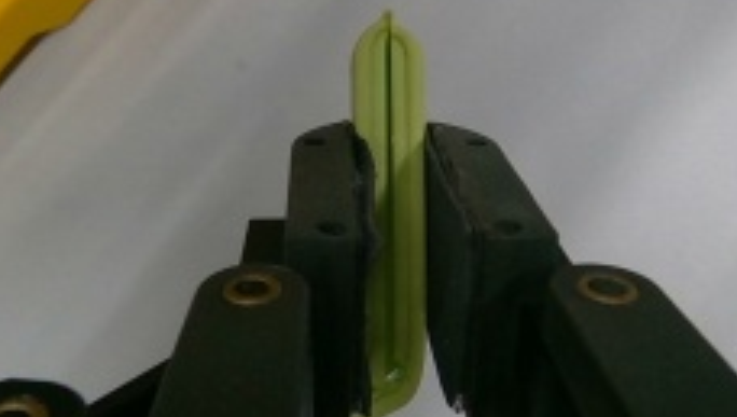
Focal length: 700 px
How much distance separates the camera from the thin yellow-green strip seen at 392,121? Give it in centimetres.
9.6cm
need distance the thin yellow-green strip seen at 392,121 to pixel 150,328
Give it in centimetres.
10.0cm
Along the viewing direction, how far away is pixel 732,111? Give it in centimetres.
17.0cm
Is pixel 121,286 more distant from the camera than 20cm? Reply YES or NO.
NO
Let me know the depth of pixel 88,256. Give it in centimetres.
17.2cm
